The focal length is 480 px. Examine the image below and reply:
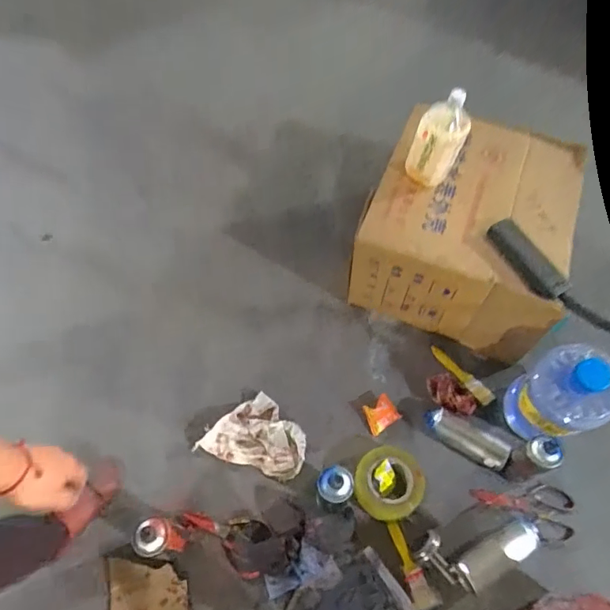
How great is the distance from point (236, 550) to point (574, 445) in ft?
2.60

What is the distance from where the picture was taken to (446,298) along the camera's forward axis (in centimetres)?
104.8

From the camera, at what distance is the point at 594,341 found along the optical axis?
107.8cm

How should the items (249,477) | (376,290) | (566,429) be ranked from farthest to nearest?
(376,290) → (249,477) → (566,429)

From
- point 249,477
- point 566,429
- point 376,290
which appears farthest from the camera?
point 376,290

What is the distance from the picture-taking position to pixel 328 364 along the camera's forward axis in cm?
116.7

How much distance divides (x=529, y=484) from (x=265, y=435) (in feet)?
1.86

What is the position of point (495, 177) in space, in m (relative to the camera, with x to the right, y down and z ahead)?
(0.425, -0.284, 1.065)

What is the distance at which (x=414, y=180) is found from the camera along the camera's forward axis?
1067 mm

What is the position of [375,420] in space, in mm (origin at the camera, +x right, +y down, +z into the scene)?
(158, 259, 1067)

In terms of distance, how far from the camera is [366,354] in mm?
1162

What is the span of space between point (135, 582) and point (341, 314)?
28.61 inches

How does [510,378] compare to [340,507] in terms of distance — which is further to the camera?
[510,378]

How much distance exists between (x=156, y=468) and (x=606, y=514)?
99.8cm

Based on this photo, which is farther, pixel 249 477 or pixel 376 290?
pixel 376 290

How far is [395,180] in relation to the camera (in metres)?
1.08

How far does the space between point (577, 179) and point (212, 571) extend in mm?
1144

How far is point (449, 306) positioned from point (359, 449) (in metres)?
0.38

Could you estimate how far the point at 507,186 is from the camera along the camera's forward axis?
104.7 centimetres

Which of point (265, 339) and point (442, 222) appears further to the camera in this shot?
point (265, 339)

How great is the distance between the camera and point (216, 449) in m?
1.06

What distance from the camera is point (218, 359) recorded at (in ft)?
4.03

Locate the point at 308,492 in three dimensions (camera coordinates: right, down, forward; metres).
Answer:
(0.007, 0.394, 1.004)
